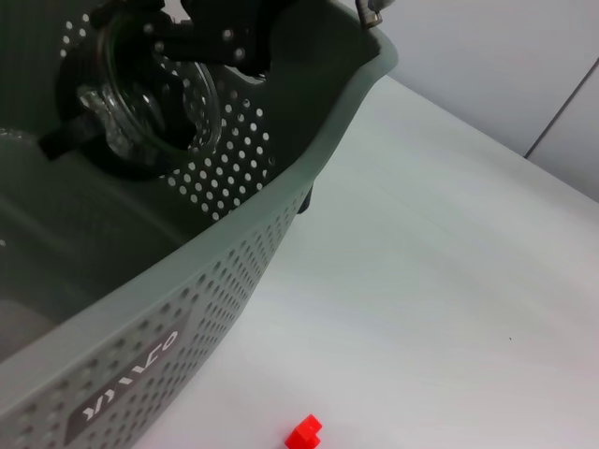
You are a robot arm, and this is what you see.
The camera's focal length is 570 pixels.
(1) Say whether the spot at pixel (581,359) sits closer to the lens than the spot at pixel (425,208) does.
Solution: yes
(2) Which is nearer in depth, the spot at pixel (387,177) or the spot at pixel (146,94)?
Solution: spot at pixel (146,94)
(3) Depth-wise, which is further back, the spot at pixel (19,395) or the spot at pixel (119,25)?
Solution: spot at pixel (119,25)
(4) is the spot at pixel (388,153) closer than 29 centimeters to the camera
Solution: no
